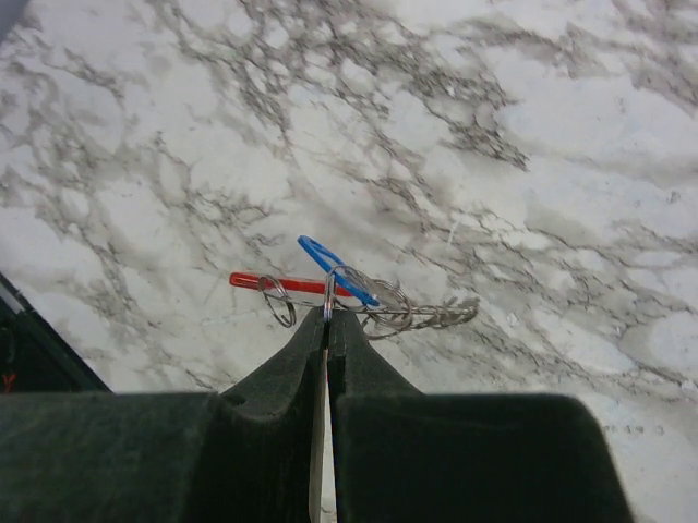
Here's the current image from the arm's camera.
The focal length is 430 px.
Query: For this image, determine the depth of point (227, 295). [millimeters] Return JSON.
Result: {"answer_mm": 381}
Query: Depth order question: does point (286, 21) come after point (634, 382) going away from the camera? Return JSON.
Result: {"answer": true}
Query: does point (266, 252) sit further than 200 mm away from the lens
Return JSON.
Result: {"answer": true}
Query: I need the actual distance from point (227, 295) to point (56, 266), not the on-screen one. [millimeters] Return JSON.
Result: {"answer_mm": 196}
